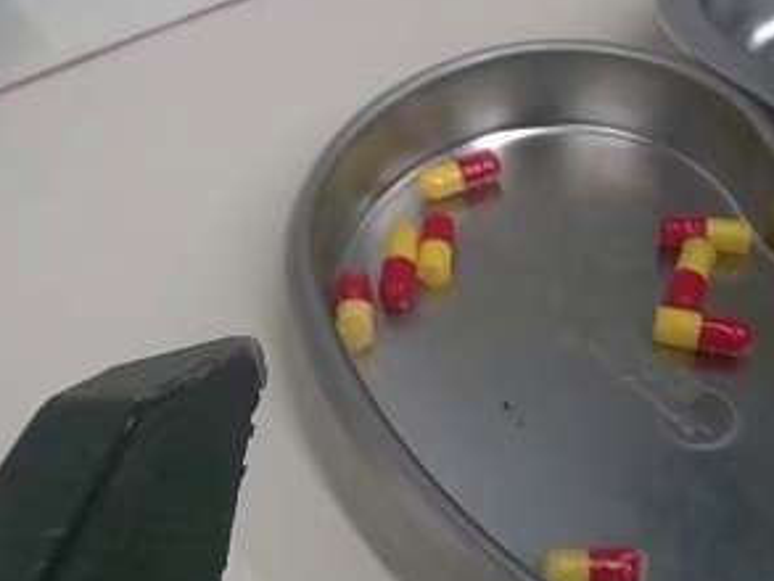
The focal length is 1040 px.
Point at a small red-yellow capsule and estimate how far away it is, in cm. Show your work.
Location: (722, 339)
Opposite edges: (656, 324), (752, 342)
Size in the image = √((752 - 656)² + (342 - 324)²) = 98 px
True size ≈ 2.0 cm
Distance from the camera = focal length × true size / size in the image = 1040 × 2.0 / 98 = 21.2 cm
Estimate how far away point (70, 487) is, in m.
0.067
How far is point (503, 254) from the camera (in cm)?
23.4
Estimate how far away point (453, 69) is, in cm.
25.0
